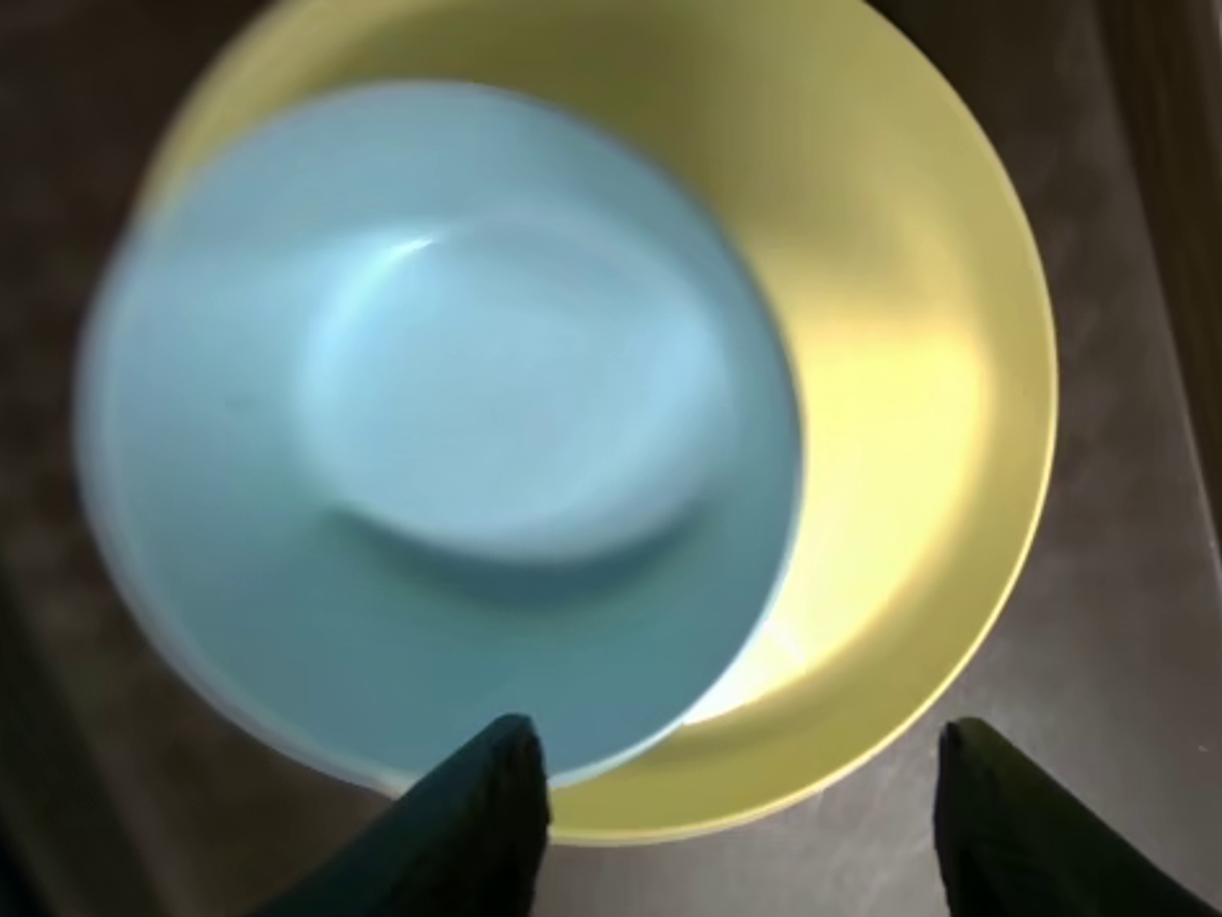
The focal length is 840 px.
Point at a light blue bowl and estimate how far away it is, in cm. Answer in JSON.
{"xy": [444, 441], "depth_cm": 17.8}
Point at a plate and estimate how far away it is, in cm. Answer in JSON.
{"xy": [777, 94], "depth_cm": 16.9}
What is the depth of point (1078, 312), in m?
0.179
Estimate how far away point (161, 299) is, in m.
0.134
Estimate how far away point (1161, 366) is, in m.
0.181
